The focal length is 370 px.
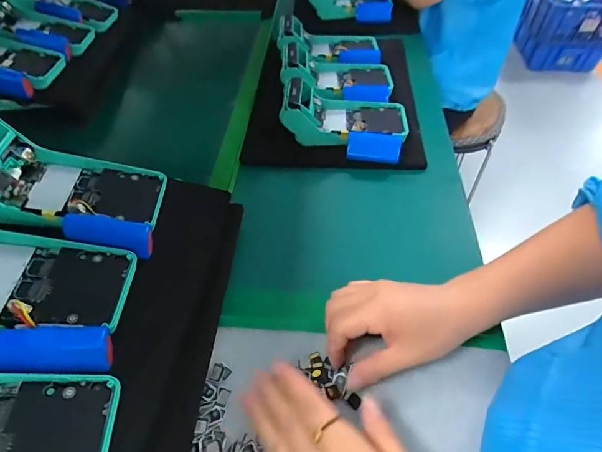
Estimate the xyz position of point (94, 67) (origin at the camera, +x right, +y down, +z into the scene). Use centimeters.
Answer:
(-35.3, -27.2, 63.7)

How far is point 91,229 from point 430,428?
32.0 centimetres

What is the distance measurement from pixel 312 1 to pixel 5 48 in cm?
52.0

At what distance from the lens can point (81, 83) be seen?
24.87 inches

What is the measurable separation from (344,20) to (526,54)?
1.83 metres

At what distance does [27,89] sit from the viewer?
0.49 metres

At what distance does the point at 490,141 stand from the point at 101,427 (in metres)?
1.05

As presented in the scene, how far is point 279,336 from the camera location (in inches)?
13.79

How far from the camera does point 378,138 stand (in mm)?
474

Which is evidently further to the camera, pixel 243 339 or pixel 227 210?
pixel 227 210

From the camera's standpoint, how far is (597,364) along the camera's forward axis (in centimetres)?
22.0

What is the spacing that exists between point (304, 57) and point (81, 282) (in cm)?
45.2

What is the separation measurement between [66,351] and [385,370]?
0.23m

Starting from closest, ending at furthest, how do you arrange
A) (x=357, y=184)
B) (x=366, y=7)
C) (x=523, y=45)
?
(x=357, y=184), (x=366, y=7), (x=523, y=45)

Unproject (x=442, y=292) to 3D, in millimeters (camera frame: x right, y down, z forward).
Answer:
(121, 56, 319)

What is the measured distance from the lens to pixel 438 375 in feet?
1.05

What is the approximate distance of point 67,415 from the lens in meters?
0.24

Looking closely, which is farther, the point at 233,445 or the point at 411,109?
the point at 411,109

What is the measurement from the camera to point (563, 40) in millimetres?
2087

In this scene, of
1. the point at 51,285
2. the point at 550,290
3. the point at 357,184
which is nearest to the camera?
the point at 51,285

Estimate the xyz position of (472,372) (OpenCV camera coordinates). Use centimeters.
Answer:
(14.8, 12.6, 32.0)

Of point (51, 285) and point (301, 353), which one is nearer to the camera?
point (51, 285)

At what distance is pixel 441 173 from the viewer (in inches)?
18.32
